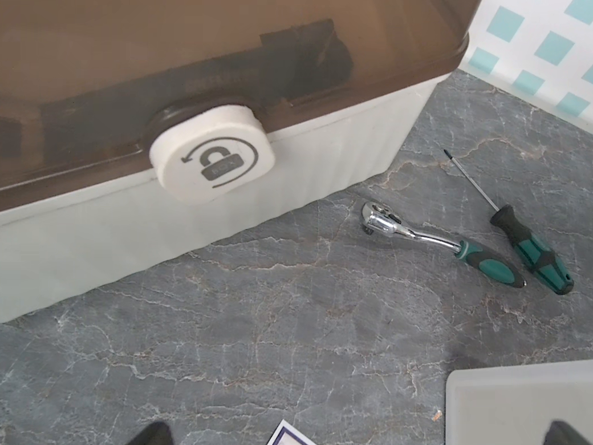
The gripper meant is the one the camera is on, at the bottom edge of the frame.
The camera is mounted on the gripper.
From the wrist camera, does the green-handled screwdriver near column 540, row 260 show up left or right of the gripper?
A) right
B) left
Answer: A)
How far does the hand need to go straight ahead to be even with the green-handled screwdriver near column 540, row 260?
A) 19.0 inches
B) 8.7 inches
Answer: B)
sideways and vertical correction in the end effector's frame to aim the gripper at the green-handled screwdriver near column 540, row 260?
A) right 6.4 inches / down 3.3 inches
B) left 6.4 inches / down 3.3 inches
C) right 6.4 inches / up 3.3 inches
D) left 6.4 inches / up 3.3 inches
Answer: A)
